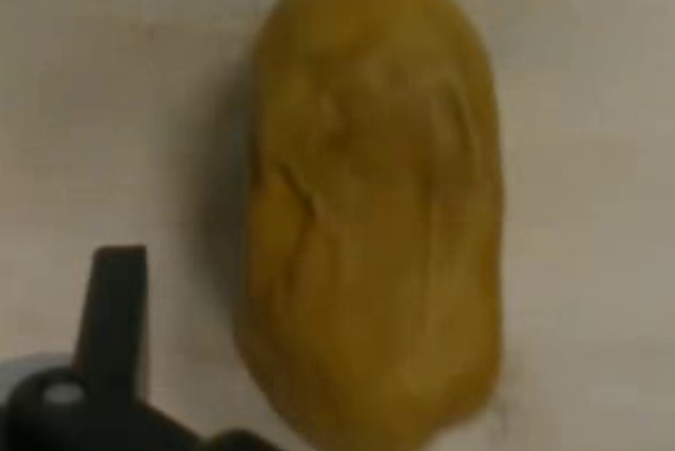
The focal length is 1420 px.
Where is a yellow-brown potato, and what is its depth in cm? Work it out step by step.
Position in the image: (376, 201)
Edge pixels: (243, 212), (500, 217)
Apparent size = √((500 - 243)² + (217 - 212)²) = 257 px
Actual size ≈ 4.6 cm
Depth = focal length · actual size / apparent size = 1420 · 4.6 / 257 = 25.4 cm
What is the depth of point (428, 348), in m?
0.253
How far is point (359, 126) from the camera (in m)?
0.257
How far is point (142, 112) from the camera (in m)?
0.313
